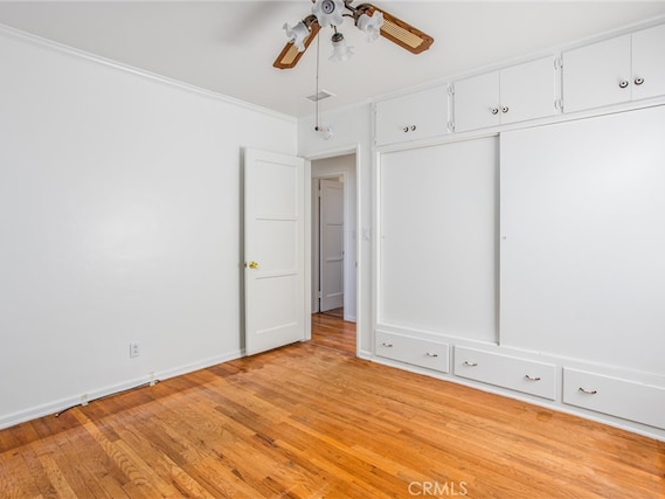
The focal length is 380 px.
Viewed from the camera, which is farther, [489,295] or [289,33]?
[489,295]

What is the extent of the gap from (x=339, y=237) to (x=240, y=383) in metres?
3.45

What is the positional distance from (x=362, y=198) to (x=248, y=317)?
1.64m

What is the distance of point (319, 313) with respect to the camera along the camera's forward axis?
5926 millimetres

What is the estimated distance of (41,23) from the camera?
2397 mm

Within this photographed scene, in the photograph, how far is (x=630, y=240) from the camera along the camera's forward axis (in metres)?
2.40

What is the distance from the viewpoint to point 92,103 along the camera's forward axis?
9.33 ft

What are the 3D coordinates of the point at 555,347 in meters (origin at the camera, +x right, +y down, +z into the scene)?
(1.59, 0.70, 2.69)

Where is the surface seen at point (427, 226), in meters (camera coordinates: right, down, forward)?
(0.84, -0.21, 3.37)

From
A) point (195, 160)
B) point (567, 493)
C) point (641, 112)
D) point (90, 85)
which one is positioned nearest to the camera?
point (567, 493)

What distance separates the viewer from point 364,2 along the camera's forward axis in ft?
6.99

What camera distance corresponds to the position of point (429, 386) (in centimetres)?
312

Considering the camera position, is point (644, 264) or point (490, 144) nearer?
point (644, 264)

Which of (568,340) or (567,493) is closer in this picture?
(567,493)

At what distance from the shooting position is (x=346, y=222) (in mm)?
5658

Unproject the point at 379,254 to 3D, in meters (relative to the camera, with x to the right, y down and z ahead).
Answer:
(0.46, 0.04, 3.70)

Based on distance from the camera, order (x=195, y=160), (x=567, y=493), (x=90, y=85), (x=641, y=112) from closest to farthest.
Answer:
(x=567, y=493) < (x=641, y=112) < (x=90, y=85) < (x=195, y=160)

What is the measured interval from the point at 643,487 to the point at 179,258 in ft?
11.3

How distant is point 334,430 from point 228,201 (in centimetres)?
235

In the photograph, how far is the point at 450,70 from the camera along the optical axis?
9.95 ft

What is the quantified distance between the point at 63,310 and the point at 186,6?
218 centimetres

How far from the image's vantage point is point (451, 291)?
3251 mm

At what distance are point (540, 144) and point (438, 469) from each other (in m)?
2.26
